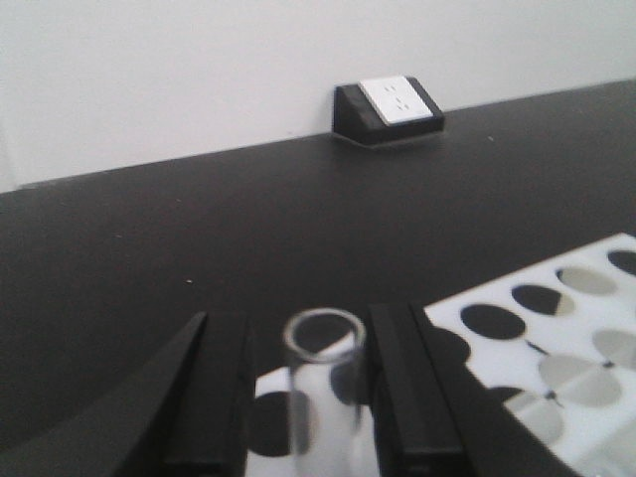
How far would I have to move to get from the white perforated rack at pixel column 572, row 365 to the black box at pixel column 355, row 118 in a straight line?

21.8 inches

